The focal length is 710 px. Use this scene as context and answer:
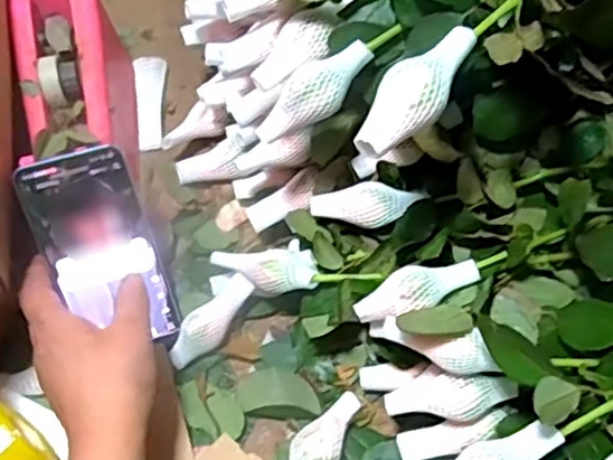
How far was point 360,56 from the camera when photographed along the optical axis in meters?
0.435

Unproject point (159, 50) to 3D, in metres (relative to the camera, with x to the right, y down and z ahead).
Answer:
(-0.135, -0.164, 0.670)

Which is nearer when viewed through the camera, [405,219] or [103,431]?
[103,431]

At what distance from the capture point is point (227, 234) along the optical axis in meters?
0.579

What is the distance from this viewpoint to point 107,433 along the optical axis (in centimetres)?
40.4

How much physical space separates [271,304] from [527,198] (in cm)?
20.6

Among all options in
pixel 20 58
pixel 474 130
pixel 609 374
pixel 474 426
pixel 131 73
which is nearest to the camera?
pixel 609 374

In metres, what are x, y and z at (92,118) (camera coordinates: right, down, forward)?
(-0.163, -0.084, 0.552)

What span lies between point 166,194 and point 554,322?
331 millimetres

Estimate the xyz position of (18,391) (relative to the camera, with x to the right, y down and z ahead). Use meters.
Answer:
(-0.211, 0.119, 0.520)

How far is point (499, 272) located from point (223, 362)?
21.4 centimetres

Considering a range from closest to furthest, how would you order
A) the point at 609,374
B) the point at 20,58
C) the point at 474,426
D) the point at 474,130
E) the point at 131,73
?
the point at 609,374
the point at 474,426
the point at 474,130
the point at 20,58
the point at 131,73

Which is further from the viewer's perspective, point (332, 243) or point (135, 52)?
point (135, 52)

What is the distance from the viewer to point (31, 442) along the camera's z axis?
19.49 inches

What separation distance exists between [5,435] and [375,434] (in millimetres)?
248

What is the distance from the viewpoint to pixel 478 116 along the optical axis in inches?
19.06

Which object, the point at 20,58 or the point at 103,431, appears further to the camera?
the point at 20,58

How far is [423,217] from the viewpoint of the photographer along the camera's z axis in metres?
0.498

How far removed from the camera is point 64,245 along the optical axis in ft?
1.640

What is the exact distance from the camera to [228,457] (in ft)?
1.571

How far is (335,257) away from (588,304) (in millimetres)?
178

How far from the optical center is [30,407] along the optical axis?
0.510 m

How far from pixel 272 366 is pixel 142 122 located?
248 millimetres
